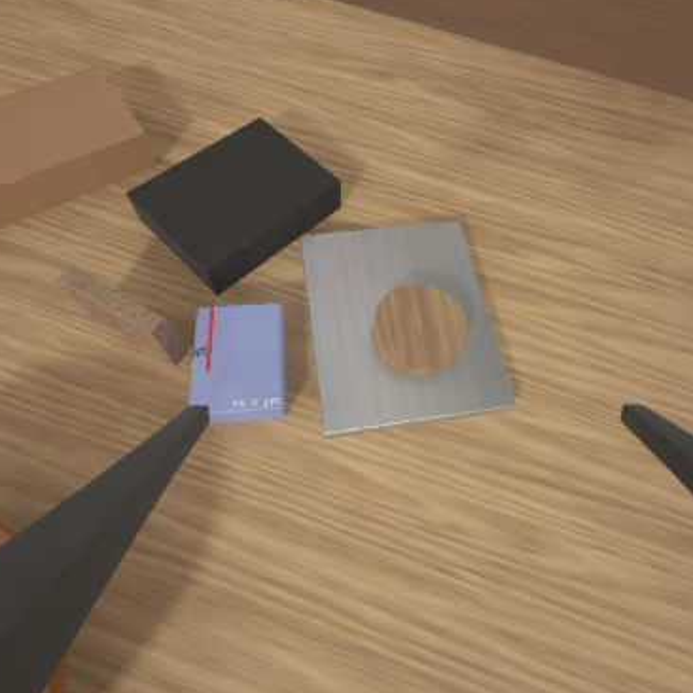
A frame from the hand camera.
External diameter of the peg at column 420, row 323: 0.05 meters
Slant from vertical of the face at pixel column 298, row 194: 89 deg
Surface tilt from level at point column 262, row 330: 0 deg
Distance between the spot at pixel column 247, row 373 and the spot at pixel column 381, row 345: 0.07 meters
